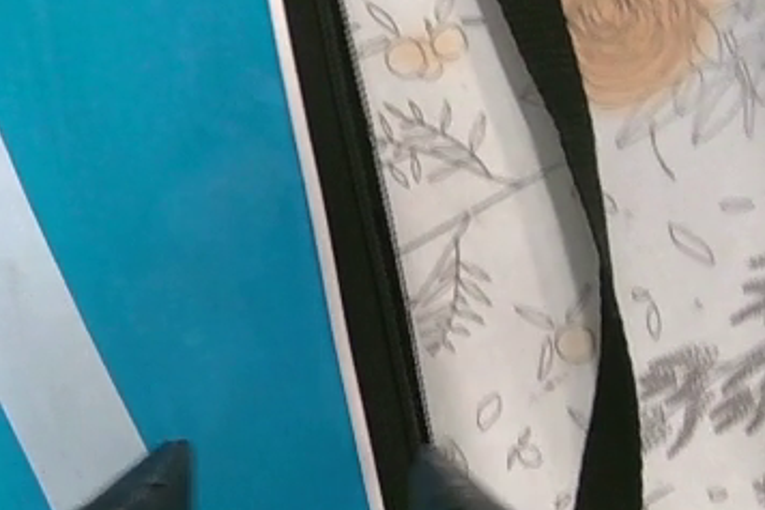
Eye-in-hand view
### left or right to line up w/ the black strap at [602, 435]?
Right.

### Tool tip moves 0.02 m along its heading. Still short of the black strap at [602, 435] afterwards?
Yes.

